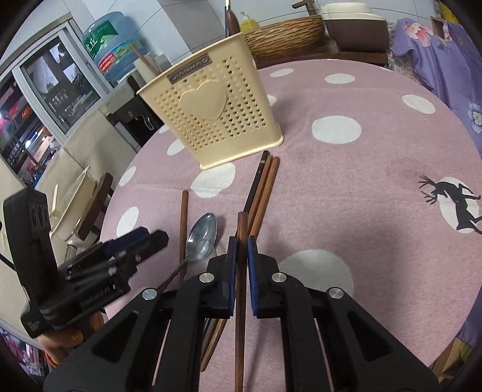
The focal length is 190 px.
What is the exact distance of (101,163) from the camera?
2.618ft

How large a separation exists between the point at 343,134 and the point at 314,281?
0.18 m

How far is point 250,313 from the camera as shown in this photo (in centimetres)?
13.1

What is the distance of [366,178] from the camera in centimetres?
15.8

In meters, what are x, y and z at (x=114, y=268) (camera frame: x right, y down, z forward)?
(-0.084, 0.049, 0.094)

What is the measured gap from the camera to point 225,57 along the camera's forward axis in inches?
5.89

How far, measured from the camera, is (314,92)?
0.29m

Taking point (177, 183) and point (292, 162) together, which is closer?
point (292, 162)

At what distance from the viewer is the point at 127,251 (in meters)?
0.12

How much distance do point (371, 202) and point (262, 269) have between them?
0.424 feet

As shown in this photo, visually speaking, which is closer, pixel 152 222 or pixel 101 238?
pixel 152 222

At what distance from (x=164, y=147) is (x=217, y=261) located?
0.40m

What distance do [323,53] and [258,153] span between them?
1.736ft

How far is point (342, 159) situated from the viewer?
0.18 metres

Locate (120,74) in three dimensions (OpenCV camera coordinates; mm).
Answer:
(-592, -588, 617)

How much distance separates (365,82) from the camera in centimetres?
25.7

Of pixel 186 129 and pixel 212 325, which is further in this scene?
pixel 186 129

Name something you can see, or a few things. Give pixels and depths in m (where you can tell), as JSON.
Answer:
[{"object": "wicker basket", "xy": [286, 35]}, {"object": "brown chopstick", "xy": [241, 223]}, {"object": "spoon", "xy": [203, 235], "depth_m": 0.185}]
